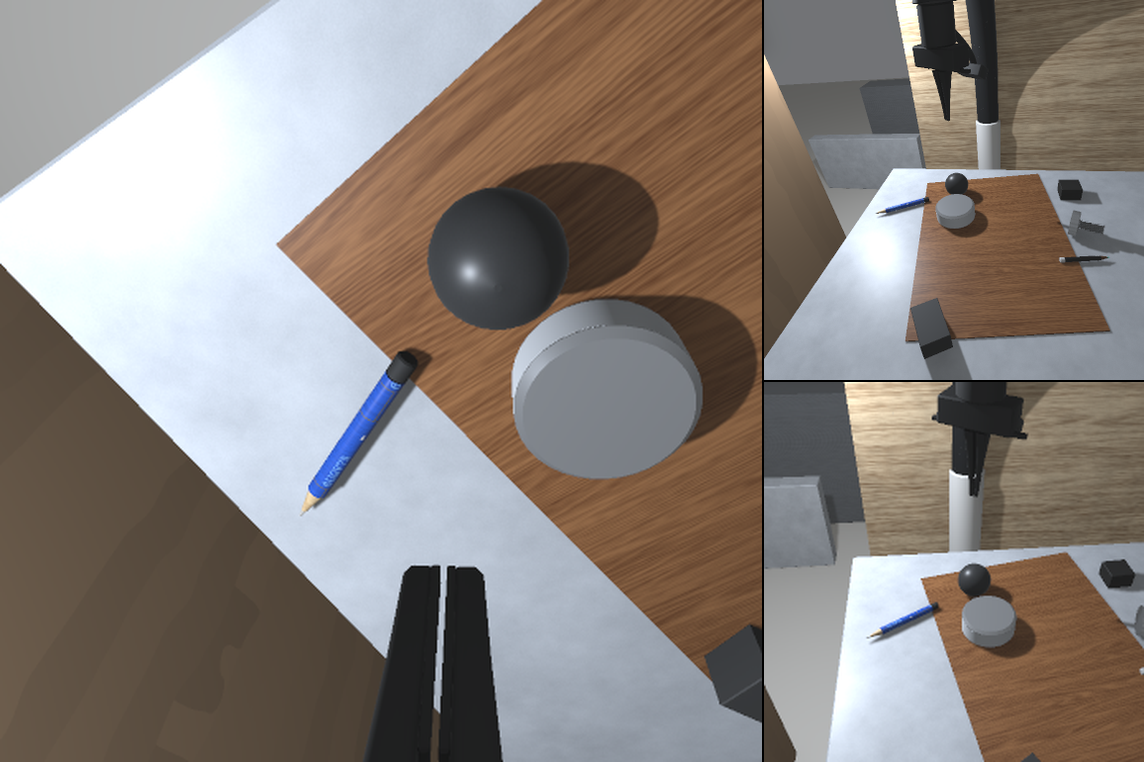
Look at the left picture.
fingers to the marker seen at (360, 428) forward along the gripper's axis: 18cm.
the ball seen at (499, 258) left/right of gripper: Right.
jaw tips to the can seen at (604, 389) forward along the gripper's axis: 15cm.
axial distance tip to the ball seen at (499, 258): 13cm.
